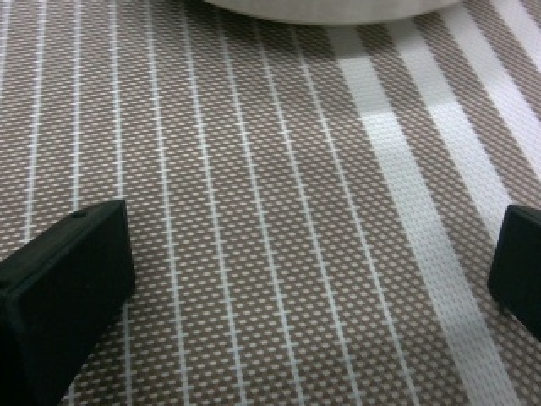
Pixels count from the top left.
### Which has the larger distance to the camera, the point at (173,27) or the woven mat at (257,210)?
the point at (173,27)

